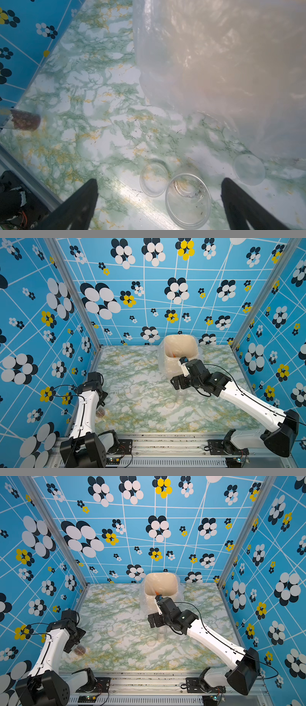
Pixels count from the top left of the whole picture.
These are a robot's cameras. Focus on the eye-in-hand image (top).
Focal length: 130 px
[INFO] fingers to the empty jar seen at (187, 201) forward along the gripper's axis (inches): 4.2
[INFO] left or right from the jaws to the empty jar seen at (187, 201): right
